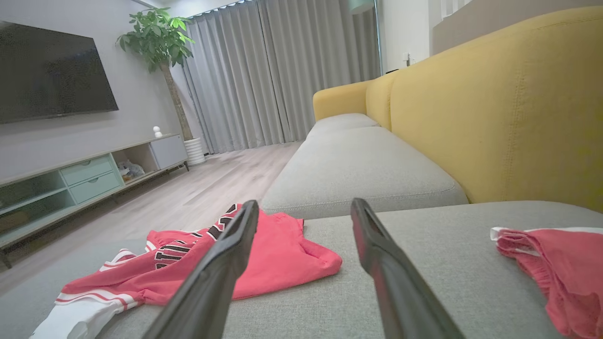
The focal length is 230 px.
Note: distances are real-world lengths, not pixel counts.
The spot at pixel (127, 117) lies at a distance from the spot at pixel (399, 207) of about 3.15 meters.
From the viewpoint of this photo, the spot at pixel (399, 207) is 0.56 meters away.
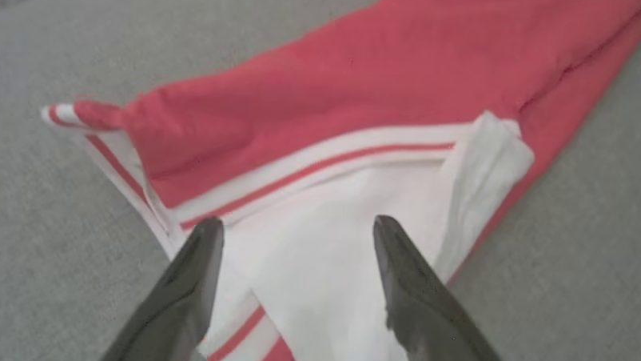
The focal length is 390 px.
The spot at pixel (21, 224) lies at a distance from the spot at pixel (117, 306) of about 0.07 meters.
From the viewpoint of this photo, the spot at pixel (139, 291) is 0.16 meters away.
